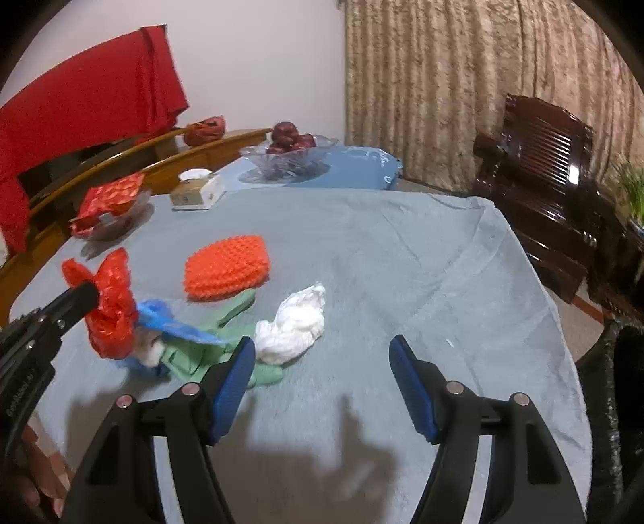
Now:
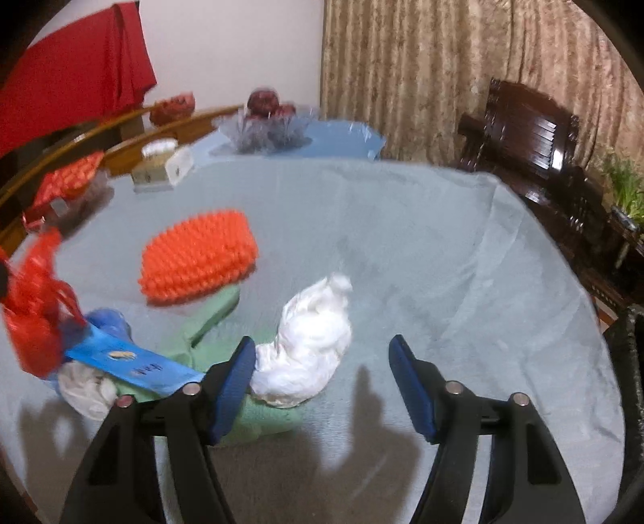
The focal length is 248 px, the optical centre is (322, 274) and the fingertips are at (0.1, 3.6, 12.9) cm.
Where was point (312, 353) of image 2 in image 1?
[293, 329]
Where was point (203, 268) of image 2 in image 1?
[230, 276]
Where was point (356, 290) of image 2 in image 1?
[339, 295]
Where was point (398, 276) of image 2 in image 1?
[375, 286]
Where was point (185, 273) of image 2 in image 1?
[217, 279]
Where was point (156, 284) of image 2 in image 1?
[196, 285]
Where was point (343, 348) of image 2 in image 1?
[317, 331]
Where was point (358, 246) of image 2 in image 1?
[348, 263]
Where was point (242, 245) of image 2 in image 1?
[259, 261]
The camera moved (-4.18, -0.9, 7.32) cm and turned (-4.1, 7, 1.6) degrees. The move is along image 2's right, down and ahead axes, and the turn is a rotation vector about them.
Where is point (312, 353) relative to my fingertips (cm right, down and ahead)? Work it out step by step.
Same point in image 1: (293, 329)
Lens distortion: small
Without the rotation = (293, 329) rotated by (4.1, -7, -1.6) degrees = (264, 313)
Disparity in x = 264 - 312 = -48 px
Pixels from centre = 264 - 322 = -58 px
Depth = (focal length * move right - pixels from centre * move ahead) / disparity = (248 * (-4.18) - (-58) * 7.32) / (-48) = (-1036.64 - (-424.56)) / (-48) = -612.08 / (-48) = 12.8 cm
Right of the camera = (x - centre x) * depth / focal length = (312 - 322) * 12.8 / 248 = -0.5 cm
Down from the camera = (y - centre y) * depth / focal length = (353 - 274) * 12.8 / 248 = 4.1 cm
Offset = (right, down, depth) - fingertips = (-0.5, 4.1, 12.8) - (0.1, 3.6, 12.9) = (-0.6, 0.5, -0.1) cm
If I closed now, would that point be between the fingertips? yes
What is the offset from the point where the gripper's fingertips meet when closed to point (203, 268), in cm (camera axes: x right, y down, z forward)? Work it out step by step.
Same point in image 1: (230, 276)
Lens distortion: too large to triangulate
Depth ~ 18.5 cm
Right of the camera ~ -9.7 cm
Down from the camera ~ -0.5 cm
Offset = (right, down, depth) - fingertips = (-9.7, -0.5, 18.5) - (0.1, 3.6, 12.9) = (-9.8, -4.1, 5.6) cm
If I closed now, would that point be between the fingertips? no
